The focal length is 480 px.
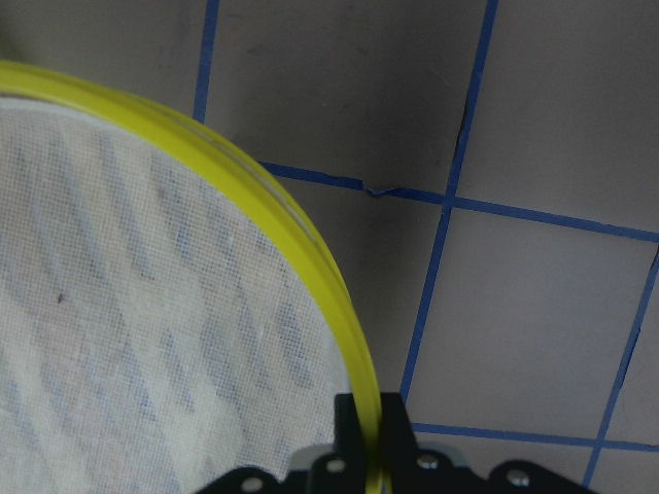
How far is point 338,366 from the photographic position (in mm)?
163

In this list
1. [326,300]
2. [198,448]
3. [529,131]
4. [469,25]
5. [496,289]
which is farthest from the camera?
[496,289]

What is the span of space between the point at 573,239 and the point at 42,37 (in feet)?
1.68

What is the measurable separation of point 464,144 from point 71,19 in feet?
1.15

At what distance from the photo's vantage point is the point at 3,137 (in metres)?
0.15

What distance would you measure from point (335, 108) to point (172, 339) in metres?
0.30

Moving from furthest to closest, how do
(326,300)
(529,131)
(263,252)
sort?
1. (529,131)
2. (263,252)
3. (326,300)

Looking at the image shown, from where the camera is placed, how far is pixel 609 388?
1.715 feet

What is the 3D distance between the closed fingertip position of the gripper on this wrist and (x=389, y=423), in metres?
0.03

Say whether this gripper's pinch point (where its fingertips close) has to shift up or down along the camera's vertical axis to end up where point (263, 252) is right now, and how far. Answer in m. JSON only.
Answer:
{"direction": "up", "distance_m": 0.057}

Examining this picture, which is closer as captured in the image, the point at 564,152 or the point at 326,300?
the point at 326,300

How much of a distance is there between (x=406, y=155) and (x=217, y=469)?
32.6cm

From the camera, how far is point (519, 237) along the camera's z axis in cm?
47.1

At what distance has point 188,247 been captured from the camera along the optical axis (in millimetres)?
167

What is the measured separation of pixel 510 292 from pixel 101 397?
0.40 meters

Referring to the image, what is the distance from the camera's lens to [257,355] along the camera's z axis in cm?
17.5

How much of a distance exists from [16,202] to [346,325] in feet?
0.40

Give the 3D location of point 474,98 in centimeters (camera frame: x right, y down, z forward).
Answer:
(12.7, -13.4, 43.6)

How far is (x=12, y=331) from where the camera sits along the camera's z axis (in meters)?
0.18

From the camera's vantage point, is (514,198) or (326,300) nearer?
(326,300)

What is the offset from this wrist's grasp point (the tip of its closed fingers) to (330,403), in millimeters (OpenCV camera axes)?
(-13, -4, 8)

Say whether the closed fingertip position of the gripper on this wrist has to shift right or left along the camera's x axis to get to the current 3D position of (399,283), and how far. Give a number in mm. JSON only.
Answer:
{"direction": "right", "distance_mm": 51}

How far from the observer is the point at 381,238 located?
17.85 inches

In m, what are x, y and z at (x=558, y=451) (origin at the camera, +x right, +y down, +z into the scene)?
(0.251, 0.233, 0.533)

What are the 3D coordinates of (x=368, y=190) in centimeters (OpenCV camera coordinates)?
(3.0, -4.9, 44.2)

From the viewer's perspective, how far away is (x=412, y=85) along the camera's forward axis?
427 mm

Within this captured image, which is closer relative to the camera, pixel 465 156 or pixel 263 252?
pixel 263 252
